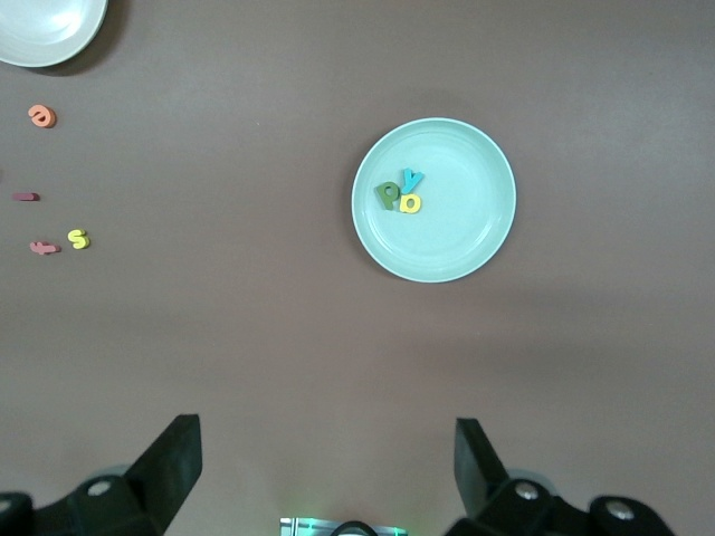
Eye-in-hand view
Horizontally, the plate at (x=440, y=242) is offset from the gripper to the right.
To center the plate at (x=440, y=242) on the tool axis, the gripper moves 12 cm to the right and 5 cm up.
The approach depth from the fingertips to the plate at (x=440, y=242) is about 40 cm.
